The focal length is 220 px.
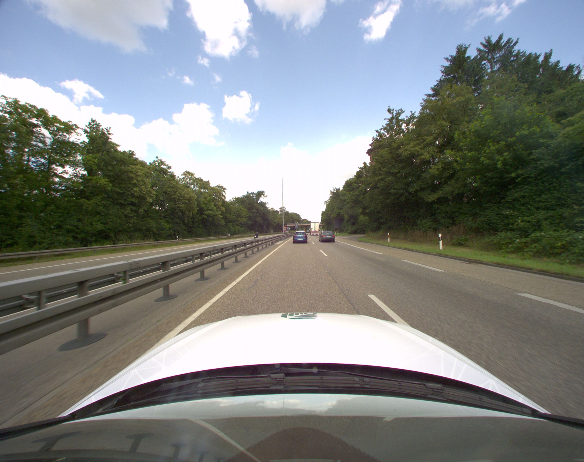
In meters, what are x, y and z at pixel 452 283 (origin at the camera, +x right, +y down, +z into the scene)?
(4.46, 1.50, 6.21)

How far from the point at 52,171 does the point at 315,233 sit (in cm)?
5369

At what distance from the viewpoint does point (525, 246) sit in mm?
10905

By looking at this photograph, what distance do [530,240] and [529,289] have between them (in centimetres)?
773

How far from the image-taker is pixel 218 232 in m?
51.5

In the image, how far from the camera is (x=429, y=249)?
1458 centimetres

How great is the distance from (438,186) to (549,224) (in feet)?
31.1

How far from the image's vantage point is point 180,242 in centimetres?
3226

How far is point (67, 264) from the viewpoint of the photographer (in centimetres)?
1356

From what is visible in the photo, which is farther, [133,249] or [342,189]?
[342,189]

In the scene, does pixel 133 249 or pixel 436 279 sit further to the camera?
pixel 133 249

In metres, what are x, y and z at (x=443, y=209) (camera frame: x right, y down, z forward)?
(12.18, -1.63, 18.03)

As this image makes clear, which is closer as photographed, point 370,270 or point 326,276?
point 326,276

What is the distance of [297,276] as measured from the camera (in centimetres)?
736

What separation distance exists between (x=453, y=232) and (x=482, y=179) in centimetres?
479

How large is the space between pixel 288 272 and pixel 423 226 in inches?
704

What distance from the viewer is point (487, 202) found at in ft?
47.3

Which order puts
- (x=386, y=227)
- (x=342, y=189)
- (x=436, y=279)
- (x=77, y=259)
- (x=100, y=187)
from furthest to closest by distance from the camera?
(x=342, y=189) > (x=386, y=227) > (x=100, y=187) > (x=77, y=259) > (x=436, y=279)

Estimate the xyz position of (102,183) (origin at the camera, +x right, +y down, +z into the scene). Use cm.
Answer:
(-1811, -420, 2040)

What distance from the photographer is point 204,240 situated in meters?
40.1

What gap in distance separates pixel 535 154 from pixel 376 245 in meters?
12.8

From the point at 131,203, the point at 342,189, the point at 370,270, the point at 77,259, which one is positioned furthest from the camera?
the point at 342,189

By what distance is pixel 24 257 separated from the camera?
531 inches
